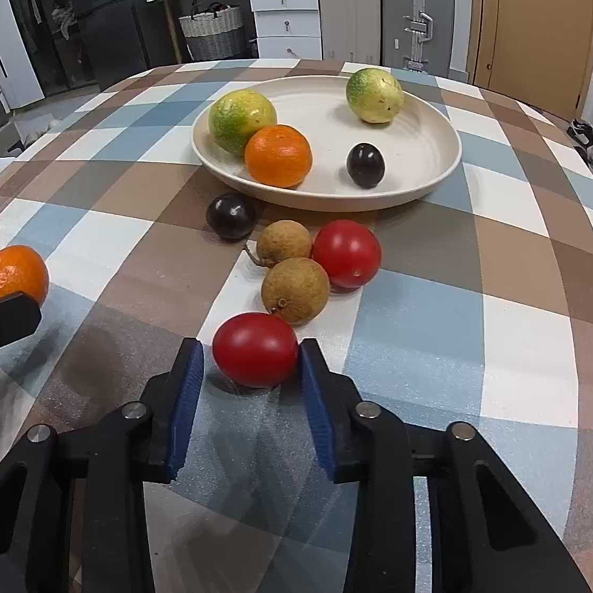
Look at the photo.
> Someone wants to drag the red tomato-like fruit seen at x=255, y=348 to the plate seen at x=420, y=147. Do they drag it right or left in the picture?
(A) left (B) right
B
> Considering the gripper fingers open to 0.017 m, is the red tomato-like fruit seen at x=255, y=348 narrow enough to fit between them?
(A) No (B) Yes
A
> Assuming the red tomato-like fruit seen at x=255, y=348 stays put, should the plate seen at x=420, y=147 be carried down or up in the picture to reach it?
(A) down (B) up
A
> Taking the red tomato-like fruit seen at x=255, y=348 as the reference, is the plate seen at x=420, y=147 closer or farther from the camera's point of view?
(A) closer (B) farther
B
